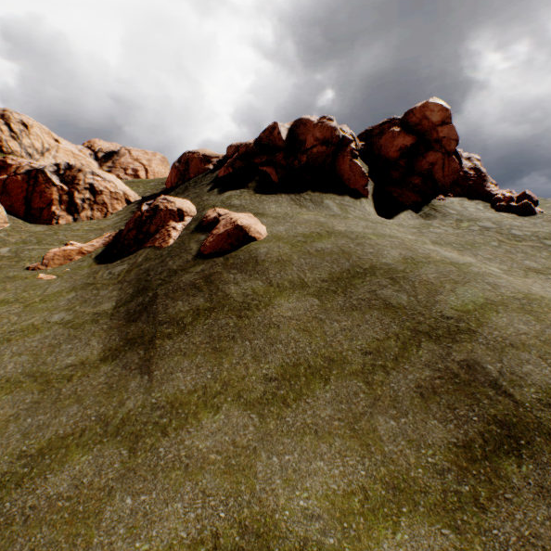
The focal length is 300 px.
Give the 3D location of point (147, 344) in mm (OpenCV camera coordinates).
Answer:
(-4163, 2250, 9719)

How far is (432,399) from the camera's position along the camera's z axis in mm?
7586

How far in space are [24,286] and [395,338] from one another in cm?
1824

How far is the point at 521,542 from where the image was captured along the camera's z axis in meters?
5.19

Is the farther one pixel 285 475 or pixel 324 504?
pixel 285 475

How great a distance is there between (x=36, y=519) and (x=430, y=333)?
10.5 metres

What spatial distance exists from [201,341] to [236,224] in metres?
6.04

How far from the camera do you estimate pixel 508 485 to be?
5.86 metres

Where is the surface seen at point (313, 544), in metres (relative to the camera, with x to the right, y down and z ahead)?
(0.68, 4.78, 5.24)

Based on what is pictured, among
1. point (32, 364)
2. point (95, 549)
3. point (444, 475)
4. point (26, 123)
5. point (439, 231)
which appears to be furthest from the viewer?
point (26, 123)

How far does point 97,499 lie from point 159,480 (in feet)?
3.84

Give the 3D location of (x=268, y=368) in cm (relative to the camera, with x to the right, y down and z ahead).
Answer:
(-19, 270, 858)

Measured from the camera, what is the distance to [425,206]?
22451 mm

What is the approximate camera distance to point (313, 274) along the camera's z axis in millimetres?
11847

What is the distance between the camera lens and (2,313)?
13366mm

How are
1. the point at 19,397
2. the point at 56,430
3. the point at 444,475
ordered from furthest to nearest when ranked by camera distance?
the point at 19,397
the point at 56,430
the point at 444,475

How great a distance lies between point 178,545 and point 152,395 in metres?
3.51

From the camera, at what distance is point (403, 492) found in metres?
6.03

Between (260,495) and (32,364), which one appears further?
(32,364)

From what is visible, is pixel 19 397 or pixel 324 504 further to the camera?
pixel 19 397

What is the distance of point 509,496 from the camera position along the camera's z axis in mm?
5727

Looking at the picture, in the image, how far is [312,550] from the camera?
5.16 metres

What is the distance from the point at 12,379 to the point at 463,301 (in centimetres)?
1499
